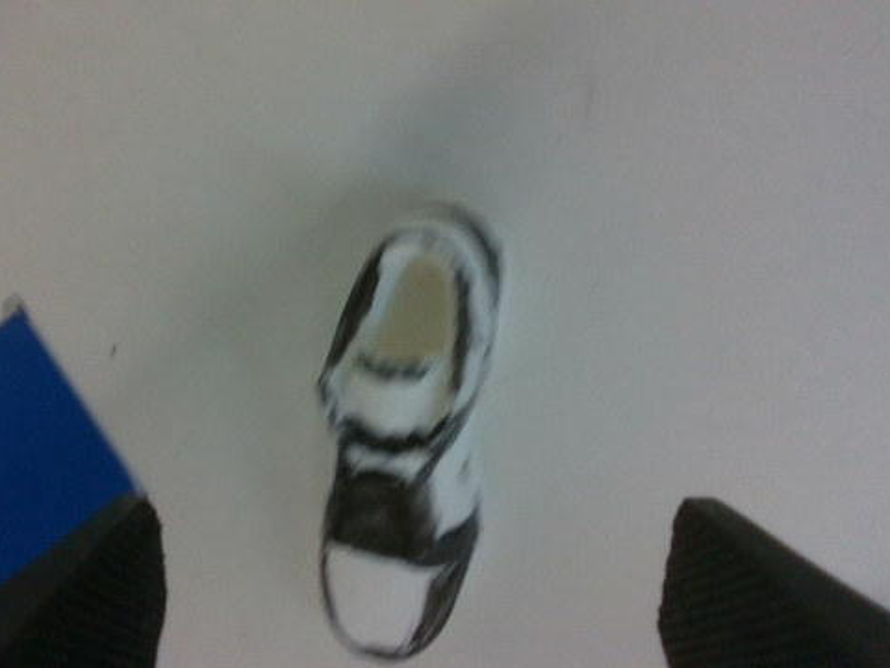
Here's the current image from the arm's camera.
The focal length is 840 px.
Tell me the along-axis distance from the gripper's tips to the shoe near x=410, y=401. Depth-wise, along the approach, the shoe near x=410, y=401 lies in front of the fingers by 0.119 meters.
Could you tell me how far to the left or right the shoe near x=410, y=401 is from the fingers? Seen from the wrist camera, the shoe near x=410, y=401 is offset from the fingertips by 0.007 meters right.
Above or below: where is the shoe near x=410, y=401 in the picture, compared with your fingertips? The shoe near x=410, y=401 appears above the fingertips in the picture.
